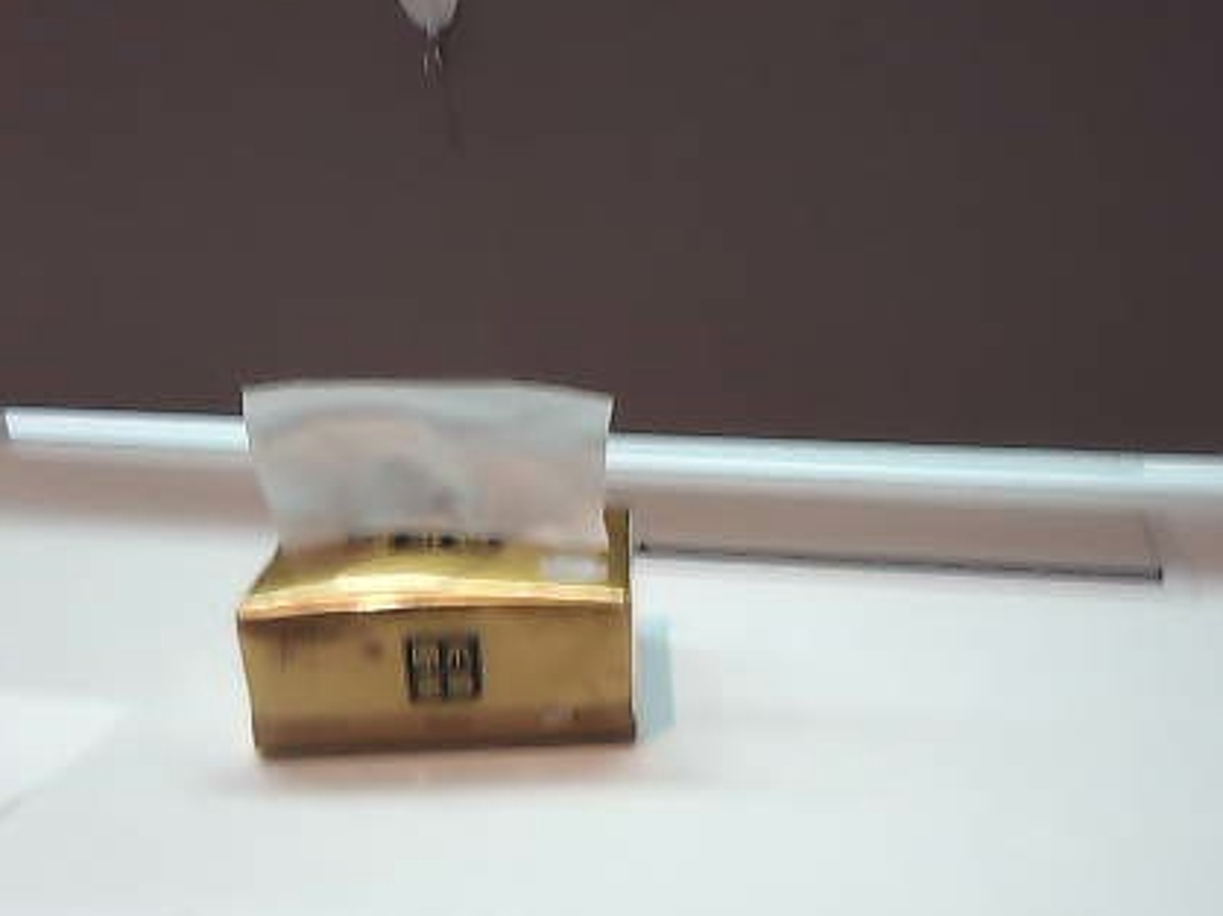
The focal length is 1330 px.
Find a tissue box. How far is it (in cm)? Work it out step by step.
Location: (437, 659)
Edges: (241, 643), (630, 624)
Apparent size = sqrt((630 - 241)^2 + (643 - 624)^2) = 389 px
Actual size ≈ 13.1 cm
Depth = focal length * actual size / apparent size = 1330 * 13.1 / 389 = 44.8 cm
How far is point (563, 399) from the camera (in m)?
0.503
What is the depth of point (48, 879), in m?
0.408
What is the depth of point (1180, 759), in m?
0.476
